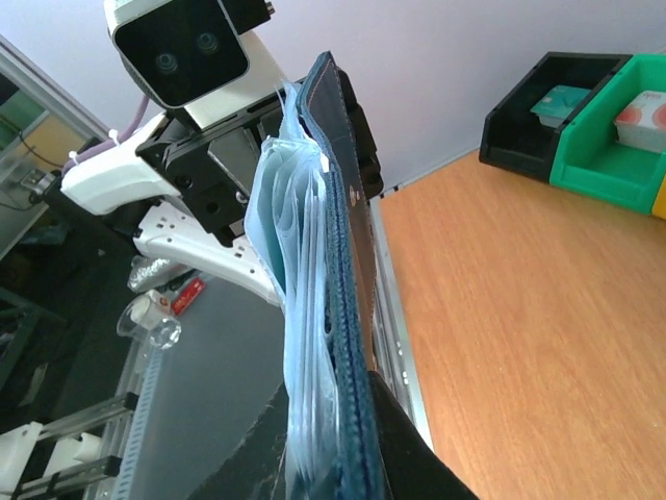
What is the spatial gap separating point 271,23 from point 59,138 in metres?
0.499

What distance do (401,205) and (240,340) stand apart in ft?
1.195

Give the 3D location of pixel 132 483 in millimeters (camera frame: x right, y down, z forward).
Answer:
(-319, 382, 654)

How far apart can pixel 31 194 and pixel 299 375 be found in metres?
0.932

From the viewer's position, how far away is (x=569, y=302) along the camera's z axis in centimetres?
45.2

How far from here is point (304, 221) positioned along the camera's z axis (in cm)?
9.5

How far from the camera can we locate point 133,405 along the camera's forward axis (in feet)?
2.501

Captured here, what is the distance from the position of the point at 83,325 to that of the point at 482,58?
11.002 ft

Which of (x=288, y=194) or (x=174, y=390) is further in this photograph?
(x=174, y=390)

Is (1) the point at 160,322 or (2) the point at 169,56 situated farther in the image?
(1) the point at 160,322

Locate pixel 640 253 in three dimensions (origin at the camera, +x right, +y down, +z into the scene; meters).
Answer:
(0.339, 0.007, 0.441)

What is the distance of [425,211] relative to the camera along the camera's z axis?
0.661 m

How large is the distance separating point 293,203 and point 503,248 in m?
0.501

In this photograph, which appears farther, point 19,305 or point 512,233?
point 19,305

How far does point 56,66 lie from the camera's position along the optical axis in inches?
24.00

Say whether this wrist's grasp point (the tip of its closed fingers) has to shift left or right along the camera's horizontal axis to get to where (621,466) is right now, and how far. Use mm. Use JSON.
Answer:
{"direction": "right", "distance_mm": 250}

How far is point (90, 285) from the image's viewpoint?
3474 millimetres

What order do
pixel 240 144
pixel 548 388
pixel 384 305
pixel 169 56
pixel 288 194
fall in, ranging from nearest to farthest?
pixel 288 194, pixel 169 56, pixel 240 144, pixel 548 388, pixel 384 305

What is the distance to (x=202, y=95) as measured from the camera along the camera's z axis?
0.573 ft

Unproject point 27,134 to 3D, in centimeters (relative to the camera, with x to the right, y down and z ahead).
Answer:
(-57.2, -21.2, 76.4)

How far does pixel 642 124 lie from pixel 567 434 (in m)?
0.372

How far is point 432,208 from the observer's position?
25.87 inches

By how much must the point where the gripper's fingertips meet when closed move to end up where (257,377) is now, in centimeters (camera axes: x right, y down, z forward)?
(-11.5, 17.1, 54.8)

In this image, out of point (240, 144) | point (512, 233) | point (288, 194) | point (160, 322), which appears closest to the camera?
point (288, 194)

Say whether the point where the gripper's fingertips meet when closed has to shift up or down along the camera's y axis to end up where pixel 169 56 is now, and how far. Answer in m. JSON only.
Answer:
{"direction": "up", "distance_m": 0.108}

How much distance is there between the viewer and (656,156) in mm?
492

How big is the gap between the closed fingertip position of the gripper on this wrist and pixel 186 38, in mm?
140
